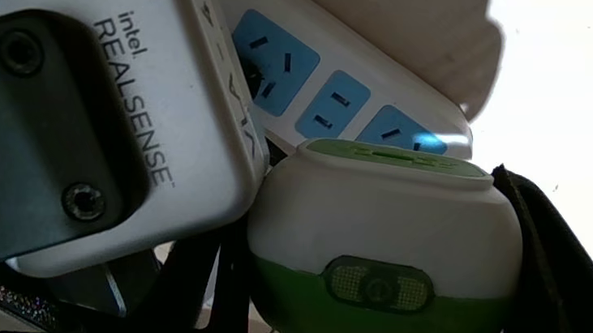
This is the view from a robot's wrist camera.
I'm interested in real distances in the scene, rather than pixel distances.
Query: What is the distance between pixel (178, 158) and pixel (534, 62), measured point to point? Roughly is fine. Don't use digits.
Result: One hundred ninety-eight millimetres.
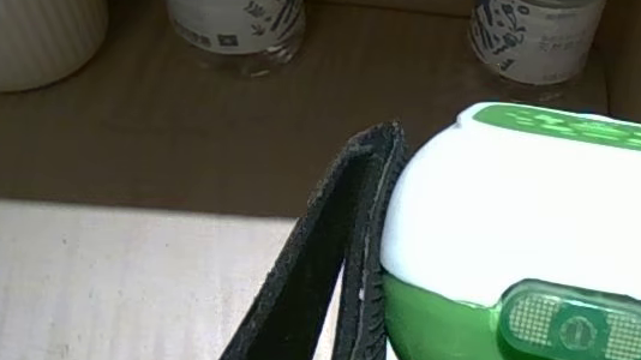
Query: What is the distance between pixel (82, 340) and pixel (145, 193), measured point to point? Roughly is fine. Don't use digits.
Result: Eighty-two millimetres.
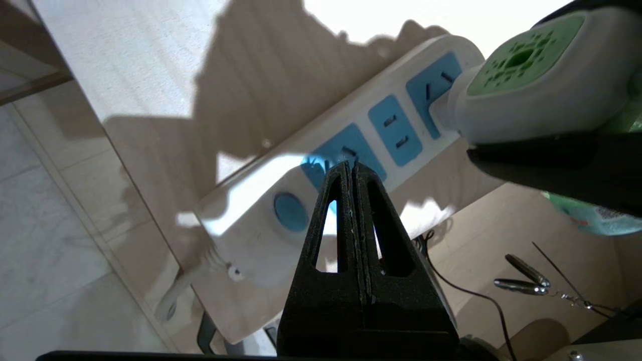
Query: What is the distance between pixel (423, 15) and pixel (71, 187), measured point to point? Roughly is fine. Don't use digits.
Result: Eight hundred seventy-six millimetres.
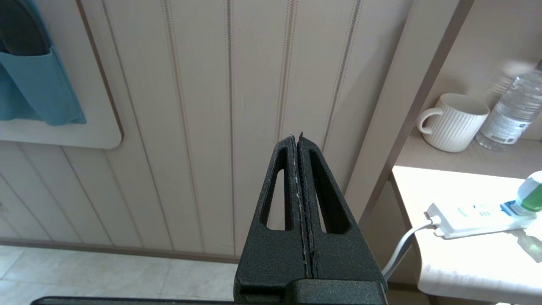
Query: What is the distance between pixel (204, 108) and pixel (341, 126), measured point to point? Roughly is fine. Don't use digits.
Result: Three hundred thirty millimetres.
